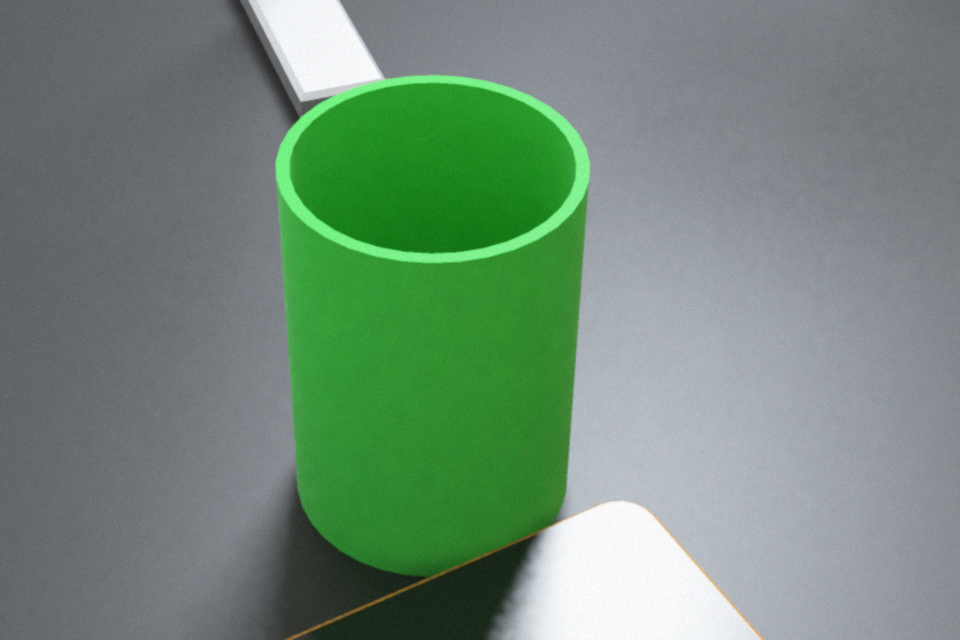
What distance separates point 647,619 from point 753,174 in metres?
0.20

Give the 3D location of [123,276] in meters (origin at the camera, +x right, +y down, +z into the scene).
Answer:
(-0.106, -0.013, 0.541)

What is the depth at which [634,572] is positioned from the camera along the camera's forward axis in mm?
447

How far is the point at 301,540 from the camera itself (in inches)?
18.28

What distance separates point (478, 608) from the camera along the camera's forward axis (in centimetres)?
43.8

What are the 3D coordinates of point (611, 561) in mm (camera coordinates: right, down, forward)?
(32, 60, 450)

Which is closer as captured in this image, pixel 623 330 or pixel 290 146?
pixel 290 146

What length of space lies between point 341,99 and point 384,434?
8.1 cm

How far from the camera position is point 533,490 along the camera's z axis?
45.1 cm

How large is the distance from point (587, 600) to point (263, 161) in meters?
0.21

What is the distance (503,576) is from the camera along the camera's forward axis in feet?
1.46

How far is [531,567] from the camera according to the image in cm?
44.8

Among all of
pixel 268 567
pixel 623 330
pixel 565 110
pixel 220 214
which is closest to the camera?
pixel 268 567

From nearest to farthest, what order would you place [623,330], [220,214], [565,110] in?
[623,330], [220,214], [565,110]

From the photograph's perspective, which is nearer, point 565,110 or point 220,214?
point 220,214

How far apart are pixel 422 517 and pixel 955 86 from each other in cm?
28.6

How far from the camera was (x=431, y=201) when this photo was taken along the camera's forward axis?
464 mm

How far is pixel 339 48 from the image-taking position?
24.19 inches

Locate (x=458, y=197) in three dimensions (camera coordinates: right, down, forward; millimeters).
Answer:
(-5, -31, 463)

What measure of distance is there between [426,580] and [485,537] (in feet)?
0.06

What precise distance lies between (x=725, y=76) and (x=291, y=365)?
245 millimetres

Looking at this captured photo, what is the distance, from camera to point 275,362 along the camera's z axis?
0.51 meters
